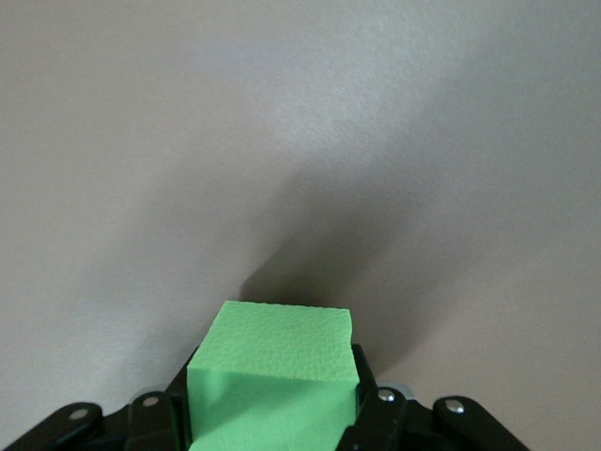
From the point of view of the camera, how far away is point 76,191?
0.592 feet

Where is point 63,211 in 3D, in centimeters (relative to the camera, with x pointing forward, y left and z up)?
(18.3, 12.1, 0.8)

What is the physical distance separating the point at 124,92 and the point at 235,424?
153 millimetres

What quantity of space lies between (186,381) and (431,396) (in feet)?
0.438

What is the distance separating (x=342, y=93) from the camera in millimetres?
168

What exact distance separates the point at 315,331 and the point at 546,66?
0.516ft

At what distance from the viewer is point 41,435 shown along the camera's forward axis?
0.311ft

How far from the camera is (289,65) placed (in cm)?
16.7

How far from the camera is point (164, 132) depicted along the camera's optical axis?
0.174 m

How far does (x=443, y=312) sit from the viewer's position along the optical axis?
0.184 meters

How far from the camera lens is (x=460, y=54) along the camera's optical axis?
0.163 m

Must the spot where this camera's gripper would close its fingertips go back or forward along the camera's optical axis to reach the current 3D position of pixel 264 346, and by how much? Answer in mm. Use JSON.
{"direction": "back", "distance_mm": 20}

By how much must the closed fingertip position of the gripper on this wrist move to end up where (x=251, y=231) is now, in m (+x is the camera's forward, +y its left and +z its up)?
(0.017, 0.015, 0.057)

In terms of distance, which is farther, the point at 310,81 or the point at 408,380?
the point at 408,380

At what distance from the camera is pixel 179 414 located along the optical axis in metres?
0.118

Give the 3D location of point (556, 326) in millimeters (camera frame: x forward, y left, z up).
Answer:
(184, -129, -51)

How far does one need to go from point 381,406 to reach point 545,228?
127 millimetres

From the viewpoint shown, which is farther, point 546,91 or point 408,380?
point 408,380

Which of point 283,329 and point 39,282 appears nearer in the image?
point 283,329

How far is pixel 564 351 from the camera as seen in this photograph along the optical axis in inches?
7.31

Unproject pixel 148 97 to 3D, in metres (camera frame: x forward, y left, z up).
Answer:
(0.171, 0.073, 0.062)

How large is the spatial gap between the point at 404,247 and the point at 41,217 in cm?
18.4

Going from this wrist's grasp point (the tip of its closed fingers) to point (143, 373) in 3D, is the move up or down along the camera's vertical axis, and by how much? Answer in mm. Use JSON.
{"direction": "down", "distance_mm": 20}

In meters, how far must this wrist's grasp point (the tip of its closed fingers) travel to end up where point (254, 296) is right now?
0.036

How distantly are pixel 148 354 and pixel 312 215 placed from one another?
0.116 metres
